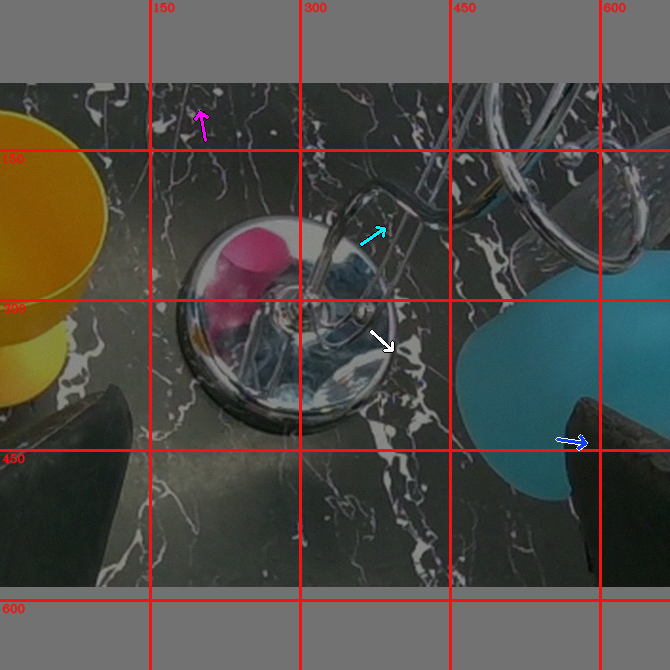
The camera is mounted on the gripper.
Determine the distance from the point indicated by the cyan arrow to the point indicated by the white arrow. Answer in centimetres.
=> 10.3
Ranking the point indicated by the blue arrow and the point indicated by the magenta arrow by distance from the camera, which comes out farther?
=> point indicated by the magenta arrow
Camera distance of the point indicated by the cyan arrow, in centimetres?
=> 55.0
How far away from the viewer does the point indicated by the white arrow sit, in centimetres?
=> 49.7
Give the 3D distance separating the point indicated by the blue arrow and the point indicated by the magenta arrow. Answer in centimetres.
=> 44.8
